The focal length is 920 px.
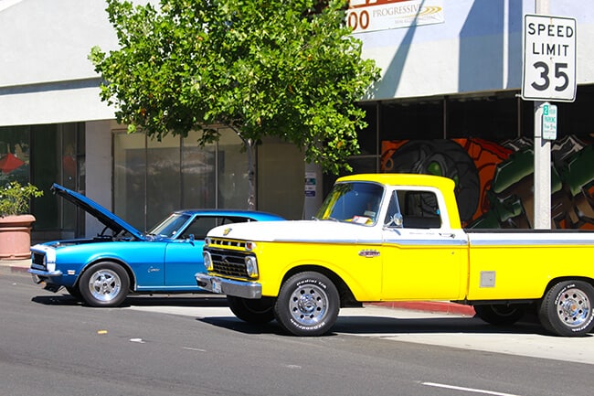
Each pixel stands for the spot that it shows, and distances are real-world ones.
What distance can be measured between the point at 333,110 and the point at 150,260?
6640mm

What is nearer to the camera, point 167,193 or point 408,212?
point 408,212

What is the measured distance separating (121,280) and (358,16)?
9.80m

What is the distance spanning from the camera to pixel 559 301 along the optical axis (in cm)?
1238

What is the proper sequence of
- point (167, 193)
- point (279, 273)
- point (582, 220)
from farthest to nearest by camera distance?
point (167, 193) → point (582, 220) → point (279, 273)

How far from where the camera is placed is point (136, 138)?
29.5 metres

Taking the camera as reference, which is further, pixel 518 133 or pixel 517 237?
pixel 518 133

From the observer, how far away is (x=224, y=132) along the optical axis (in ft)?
88.7

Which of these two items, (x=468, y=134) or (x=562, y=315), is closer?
(x=562, y=315)

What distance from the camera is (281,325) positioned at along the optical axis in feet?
37.6

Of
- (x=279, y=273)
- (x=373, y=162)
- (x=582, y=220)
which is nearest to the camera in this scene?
(x=279, y=273)

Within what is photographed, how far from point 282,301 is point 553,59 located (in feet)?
21.1

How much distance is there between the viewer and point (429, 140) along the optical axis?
21.9 m

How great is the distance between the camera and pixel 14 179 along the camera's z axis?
3372 centimetres

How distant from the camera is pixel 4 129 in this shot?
3391 centimetres

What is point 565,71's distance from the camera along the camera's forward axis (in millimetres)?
14672

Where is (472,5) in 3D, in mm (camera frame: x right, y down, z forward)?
(3727, -4086, 19531)

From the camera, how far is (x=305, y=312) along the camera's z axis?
451 inches

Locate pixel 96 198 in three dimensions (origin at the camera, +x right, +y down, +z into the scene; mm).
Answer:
(-6559, 30, 30141)

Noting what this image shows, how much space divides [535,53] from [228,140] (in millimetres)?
13639

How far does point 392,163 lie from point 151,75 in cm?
633

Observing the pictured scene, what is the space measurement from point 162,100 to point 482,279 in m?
10.2

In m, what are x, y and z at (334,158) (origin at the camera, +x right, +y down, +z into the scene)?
(0.82, -0.87, 20.45)
